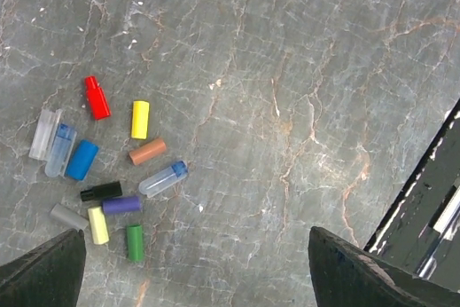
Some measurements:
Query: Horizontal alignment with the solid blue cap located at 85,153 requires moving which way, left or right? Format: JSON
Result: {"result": "left"}
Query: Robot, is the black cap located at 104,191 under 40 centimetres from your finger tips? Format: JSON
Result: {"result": true}
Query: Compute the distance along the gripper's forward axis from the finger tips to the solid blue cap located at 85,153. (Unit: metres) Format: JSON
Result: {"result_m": 0.135}
